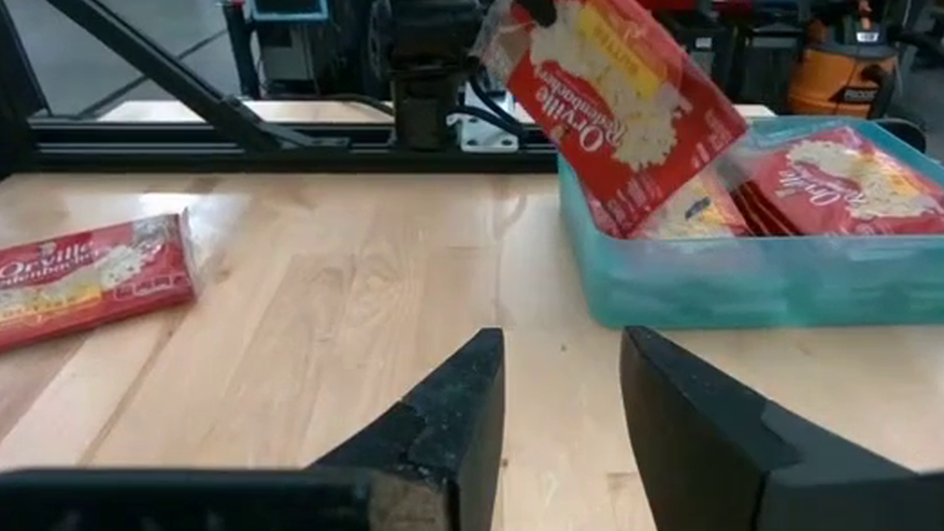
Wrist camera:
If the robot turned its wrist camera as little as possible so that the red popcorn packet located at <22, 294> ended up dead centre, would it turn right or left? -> Left.
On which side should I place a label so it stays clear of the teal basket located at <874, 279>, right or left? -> Left.
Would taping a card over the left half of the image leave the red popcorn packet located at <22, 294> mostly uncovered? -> No.
